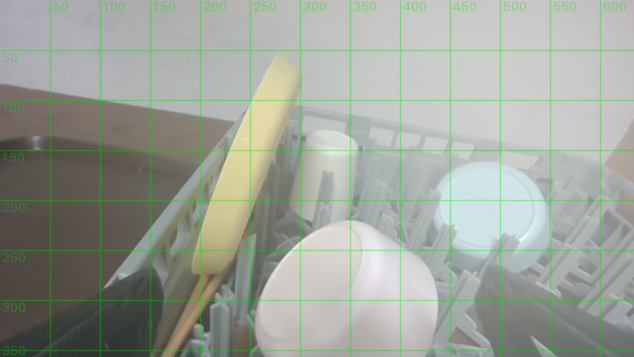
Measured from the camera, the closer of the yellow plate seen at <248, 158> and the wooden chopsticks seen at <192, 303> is the yellow plate.
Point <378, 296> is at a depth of 16.4 centimetres.
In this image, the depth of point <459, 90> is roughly 57.3 centimetres.
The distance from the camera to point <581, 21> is 51.5 centimetres.
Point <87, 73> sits 58.6 centimetres from the camera.
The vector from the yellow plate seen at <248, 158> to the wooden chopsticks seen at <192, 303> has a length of 13.6 centimetres.
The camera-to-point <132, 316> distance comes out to 8.3 centimetres.
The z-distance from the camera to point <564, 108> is 58.1 centimetres.
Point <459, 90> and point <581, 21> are 20.7 centimetres apart.
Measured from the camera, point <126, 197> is 36.8 centimetres away.
